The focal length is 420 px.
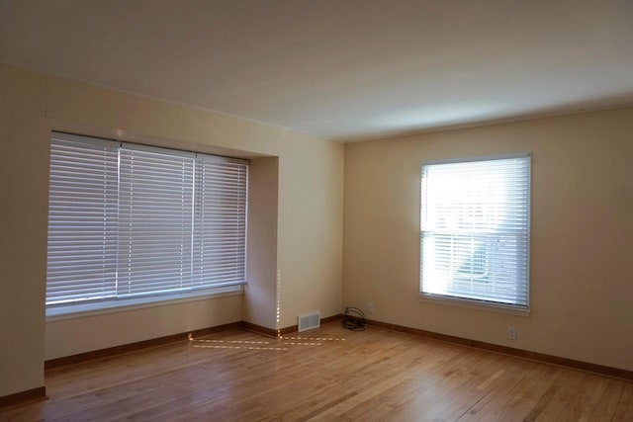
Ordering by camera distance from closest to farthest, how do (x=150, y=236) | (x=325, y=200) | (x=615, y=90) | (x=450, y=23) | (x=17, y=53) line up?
1. (x=450, y=23)
2. (x=17, y=53)
3. (x=615, y=90)
4. (x=150, y=236)
5. (x=325, y=200)

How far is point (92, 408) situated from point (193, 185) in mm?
2406

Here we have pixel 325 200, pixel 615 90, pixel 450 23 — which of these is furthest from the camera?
pixel 325 200

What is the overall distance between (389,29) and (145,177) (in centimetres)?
295

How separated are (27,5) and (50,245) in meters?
2.18

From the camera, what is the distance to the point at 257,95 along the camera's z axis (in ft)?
12.0

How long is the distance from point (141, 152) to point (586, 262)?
4.35m

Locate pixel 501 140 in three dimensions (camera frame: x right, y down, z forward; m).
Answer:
(1.93, -0.73, 4.41)

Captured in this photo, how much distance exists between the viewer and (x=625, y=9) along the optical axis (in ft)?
6.78

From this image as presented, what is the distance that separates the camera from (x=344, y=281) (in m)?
5.80

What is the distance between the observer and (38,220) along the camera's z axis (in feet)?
10.3

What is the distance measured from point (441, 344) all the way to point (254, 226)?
8.31ft

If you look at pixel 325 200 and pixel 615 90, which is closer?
pixel 615 90

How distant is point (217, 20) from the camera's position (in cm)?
225

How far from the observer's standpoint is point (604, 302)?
3.78 meters

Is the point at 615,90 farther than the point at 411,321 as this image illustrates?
No

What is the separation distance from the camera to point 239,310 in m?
5.23

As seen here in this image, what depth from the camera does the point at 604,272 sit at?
3789 mm

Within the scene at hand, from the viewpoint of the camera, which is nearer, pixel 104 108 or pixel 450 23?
pixel 450 23

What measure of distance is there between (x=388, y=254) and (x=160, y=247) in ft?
8.80

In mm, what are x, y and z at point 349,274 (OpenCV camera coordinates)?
(448, 856, 5742)

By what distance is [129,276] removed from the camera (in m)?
4.17

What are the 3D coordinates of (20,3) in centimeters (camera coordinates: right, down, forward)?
(-146, -103, 210)
